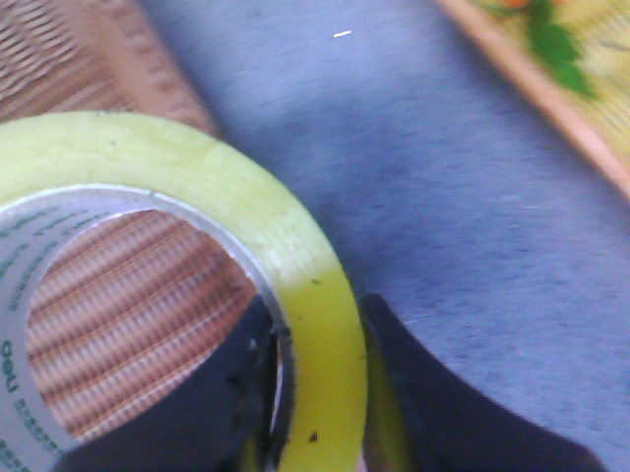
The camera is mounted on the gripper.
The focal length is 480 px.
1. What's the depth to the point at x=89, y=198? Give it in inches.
3.7 in
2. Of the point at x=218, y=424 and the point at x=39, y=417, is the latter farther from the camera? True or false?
true
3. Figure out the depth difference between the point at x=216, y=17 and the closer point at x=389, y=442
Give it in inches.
8.9 in
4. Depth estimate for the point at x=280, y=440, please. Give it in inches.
3.7 in
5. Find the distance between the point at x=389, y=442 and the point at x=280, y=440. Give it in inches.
0.8 in
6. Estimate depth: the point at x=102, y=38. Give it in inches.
11.7 in
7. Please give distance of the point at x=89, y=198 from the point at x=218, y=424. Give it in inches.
2.1 in
